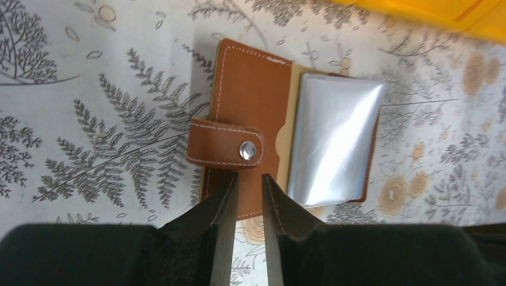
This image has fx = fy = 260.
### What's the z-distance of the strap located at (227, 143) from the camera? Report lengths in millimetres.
128 millimetres.

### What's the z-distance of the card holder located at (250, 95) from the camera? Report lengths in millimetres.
152 millimetres.

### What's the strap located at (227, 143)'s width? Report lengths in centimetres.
Looks like 2.3 centimetres.

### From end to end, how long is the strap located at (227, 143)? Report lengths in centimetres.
Maybe 3.9 centimetres.

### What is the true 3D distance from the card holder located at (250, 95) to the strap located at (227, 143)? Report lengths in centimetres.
I get 3.9 centimetres.

